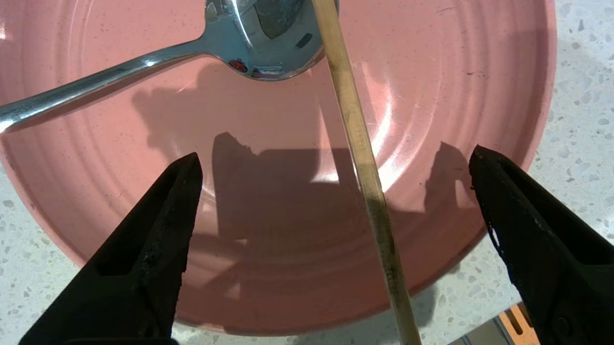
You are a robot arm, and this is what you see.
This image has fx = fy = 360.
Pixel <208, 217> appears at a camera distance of 0.147 meters.
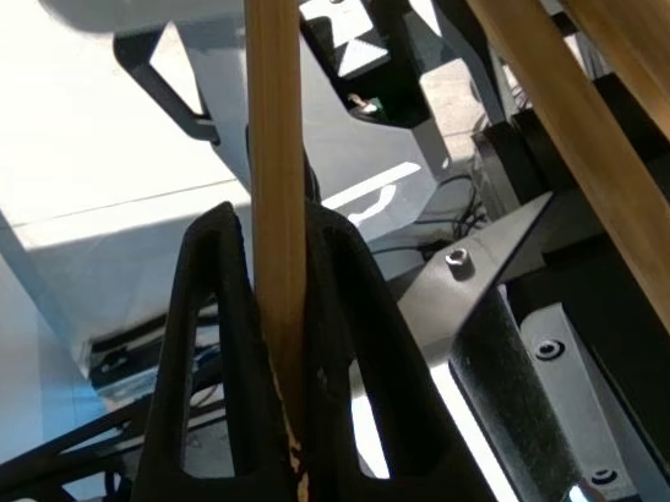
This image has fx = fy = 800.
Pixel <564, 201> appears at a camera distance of 0.348 meters.
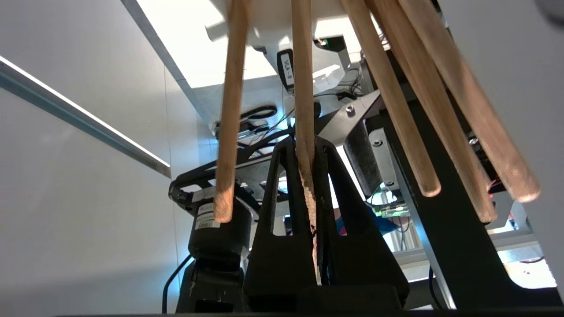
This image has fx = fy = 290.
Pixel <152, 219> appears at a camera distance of 0.607 meters.
